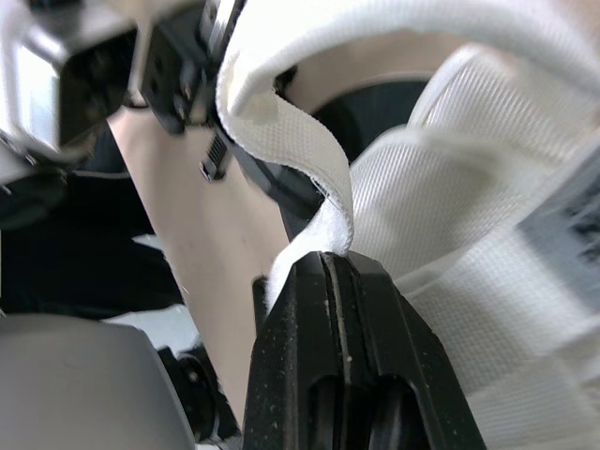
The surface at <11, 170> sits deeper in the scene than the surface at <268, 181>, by 8.8 centimetres.
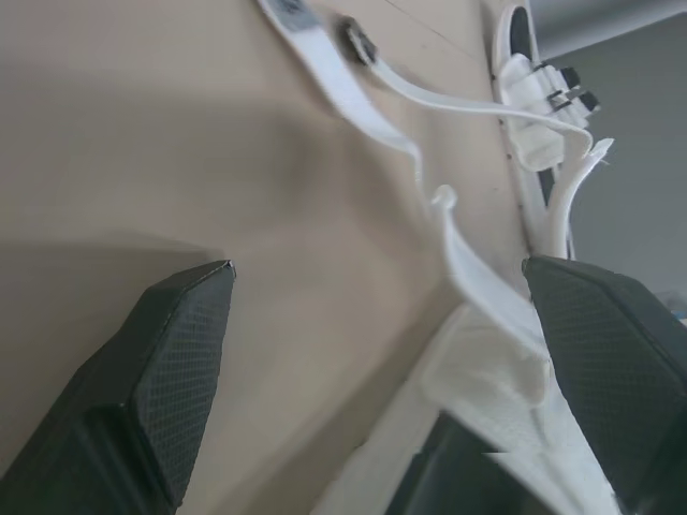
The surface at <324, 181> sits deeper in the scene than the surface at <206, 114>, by 3.1 centimetres.
